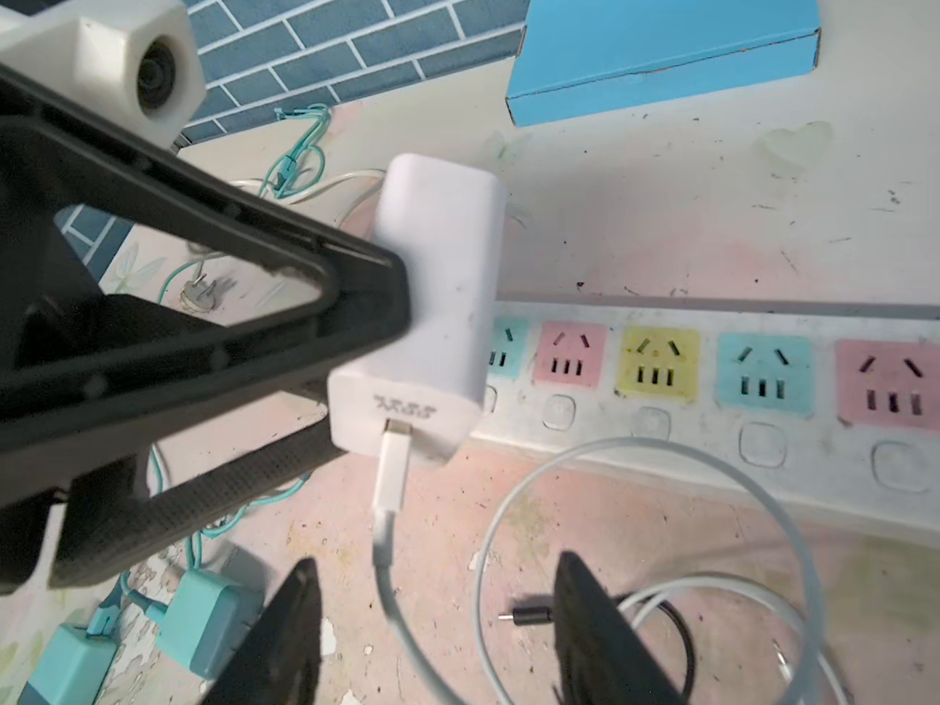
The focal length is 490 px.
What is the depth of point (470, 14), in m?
0.479
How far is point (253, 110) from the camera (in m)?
0.666
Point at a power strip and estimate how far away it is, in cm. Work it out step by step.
Pixel: (841, 404)
Edges: (792, 505), (824, 315)
Apparent size = √((824 - 792)² + (505 - 315)²) = 193 px
True size ≈ 7.8 cm
Distance = focal length × true size / apparent size = 490 × 7.8 / 193 = 19.8 cm
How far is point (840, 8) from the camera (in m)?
0.326
